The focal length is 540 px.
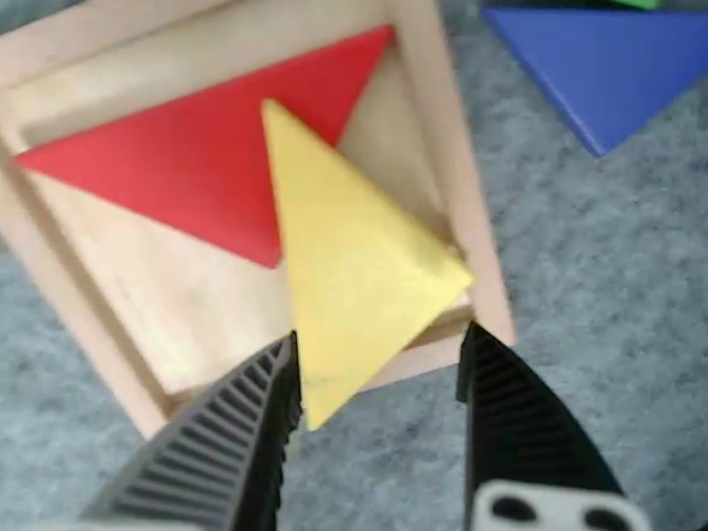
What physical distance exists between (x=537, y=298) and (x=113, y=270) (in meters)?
0.124

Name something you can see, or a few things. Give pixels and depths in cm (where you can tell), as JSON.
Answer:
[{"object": "yellow triangle", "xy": [352, 269]}, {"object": "tray", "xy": [453, 160], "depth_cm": 13.9}, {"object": "table", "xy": [630, 341], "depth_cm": 16.7}]

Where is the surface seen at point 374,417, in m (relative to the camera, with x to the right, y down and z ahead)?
(0.007, 0.051, 0.183)

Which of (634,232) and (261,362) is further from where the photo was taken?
(634,232)

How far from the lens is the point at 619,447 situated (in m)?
0.188

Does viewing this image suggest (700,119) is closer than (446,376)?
Yes

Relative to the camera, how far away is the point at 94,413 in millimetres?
184

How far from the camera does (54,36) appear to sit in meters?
0.129

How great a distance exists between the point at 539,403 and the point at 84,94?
0.127 meters

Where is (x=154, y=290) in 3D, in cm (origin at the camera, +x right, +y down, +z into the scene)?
(-5.9, 0.7, 16.0)

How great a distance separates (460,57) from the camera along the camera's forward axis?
0.130m

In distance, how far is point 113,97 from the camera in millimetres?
137

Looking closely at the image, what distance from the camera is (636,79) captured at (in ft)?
0.405

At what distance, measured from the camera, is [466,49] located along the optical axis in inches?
5.10

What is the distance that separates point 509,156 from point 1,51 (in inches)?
4.99

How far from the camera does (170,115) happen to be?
13.6 cm

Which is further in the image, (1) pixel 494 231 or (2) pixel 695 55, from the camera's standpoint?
(1) pixel 494 231

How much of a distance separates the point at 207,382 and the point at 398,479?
3.06 inches
